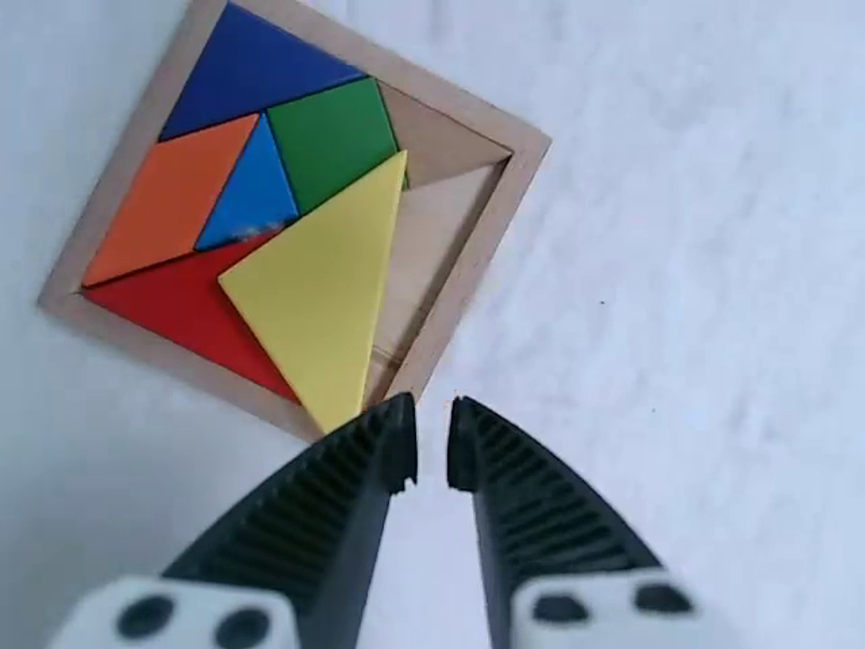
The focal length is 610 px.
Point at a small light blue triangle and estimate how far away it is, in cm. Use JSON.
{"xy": [257, 196], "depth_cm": 18.9}
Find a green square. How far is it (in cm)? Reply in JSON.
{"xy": [331, 135], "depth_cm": 19.1}
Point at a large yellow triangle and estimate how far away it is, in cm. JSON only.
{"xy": [325, 291], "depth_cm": 19.2}
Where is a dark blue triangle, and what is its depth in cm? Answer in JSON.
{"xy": [243, 68], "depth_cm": 19.0}
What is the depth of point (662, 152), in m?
0.213
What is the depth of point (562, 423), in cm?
21.0
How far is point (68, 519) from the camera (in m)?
0.201
